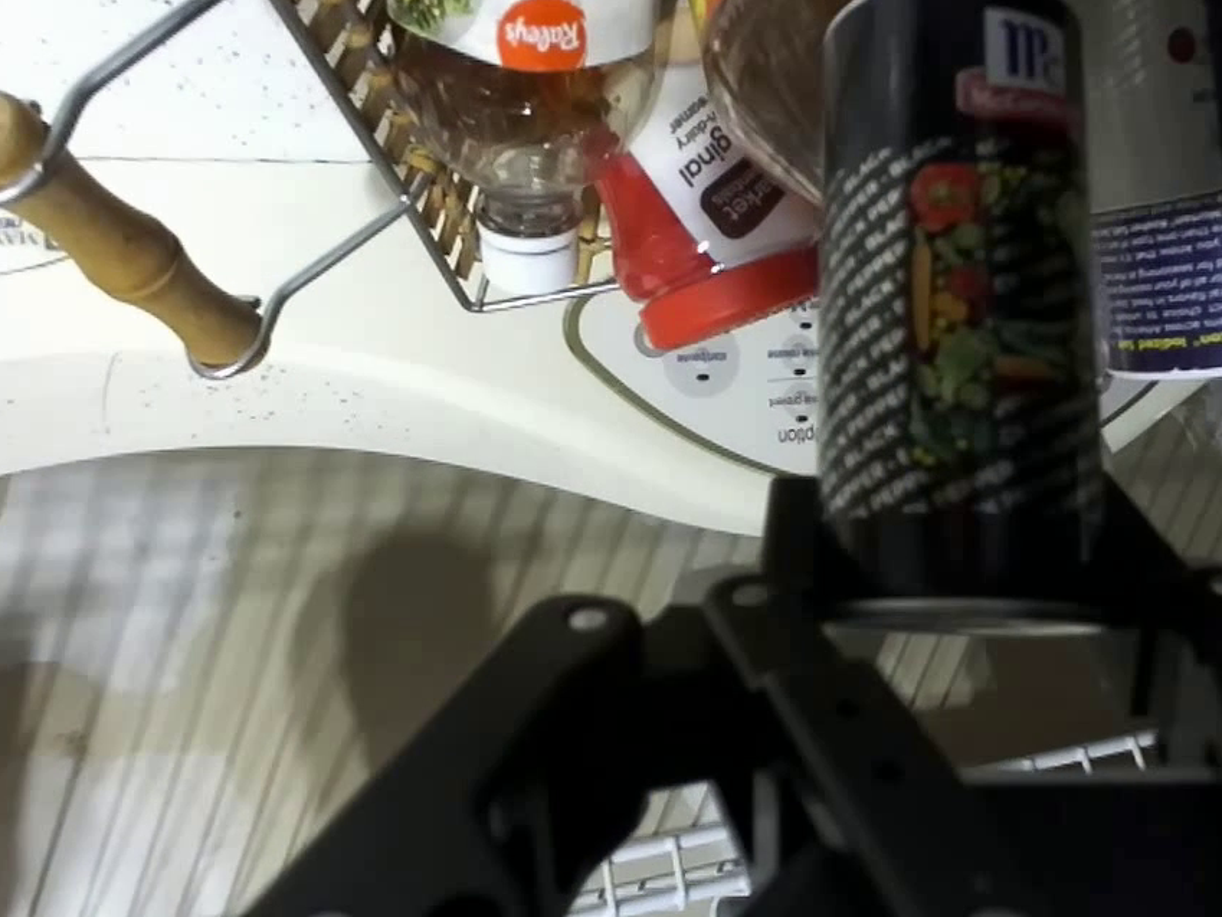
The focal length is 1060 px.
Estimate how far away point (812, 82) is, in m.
0.227
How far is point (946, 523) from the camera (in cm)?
13.4
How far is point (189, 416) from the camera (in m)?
0.475
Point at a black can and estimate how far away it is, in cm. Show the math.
Pixel: (957, 350)
Endpoints: (823, 304), (1086, 291)
Apparent span = sqrt((1086 - 823)^2 + (304 - 291)^2) = 263 px
Real span: about 3.6 cm
Depth = focal length * real span / apparent span = 1060 * 3.6 / 263 = 14.5 cm
